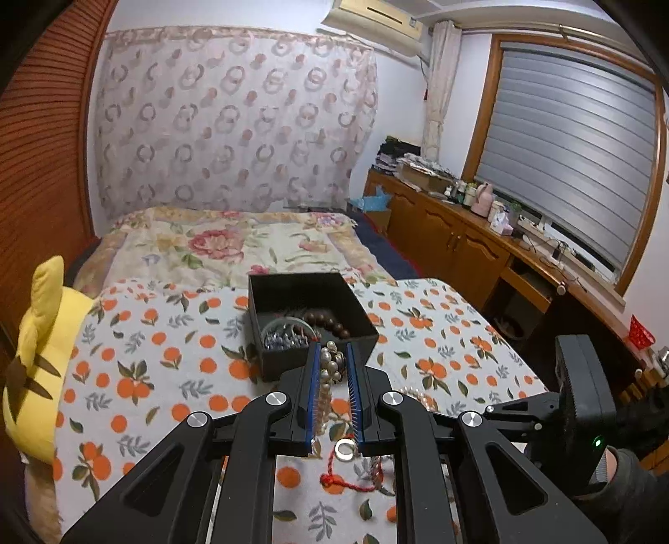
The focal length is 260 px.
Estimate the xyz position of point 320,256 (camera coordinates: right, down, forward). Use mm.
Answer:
(-62, -124, 1105)

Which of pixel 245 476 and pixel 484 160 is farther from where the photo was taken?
pixel 484 160

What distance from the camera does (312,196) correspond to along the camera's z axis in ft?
6.983

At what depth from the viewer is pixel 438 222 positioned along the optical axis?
158.6cm

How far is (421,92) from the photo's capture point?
6.067 ft

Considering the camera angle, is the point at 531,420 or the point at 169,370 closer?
the point at 531,420

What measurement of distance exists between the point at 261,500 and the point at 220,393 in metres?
0.223

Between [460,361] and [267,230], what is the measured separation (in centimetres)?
107.7

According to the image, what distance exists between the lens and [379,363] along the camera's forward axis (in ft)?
1.037

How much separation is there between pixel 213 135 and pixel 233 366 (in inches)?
74.65

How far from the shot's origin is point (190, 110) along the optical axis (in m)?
1.316

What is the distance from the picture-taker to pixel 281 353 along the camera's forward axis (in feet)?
0.770

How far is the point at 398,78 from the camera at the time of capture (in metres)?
1.717

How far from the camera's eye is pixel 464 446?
57mm

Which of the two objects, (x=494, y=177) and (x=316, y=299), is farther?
(x=494, y=177)

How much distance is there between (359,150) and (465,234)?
1.202 metres

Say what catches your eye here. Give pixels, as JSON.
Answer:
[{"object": "yellow plush", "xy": [37, 351]}, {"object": "pearl necklace", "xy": [327, 368]}, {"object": "small ring", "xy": [344, 449]}, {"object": "black box", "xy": [309, 317]}]

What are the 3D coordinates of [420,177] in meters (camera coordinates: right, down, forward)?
(0.628, -0.786, 1.697)
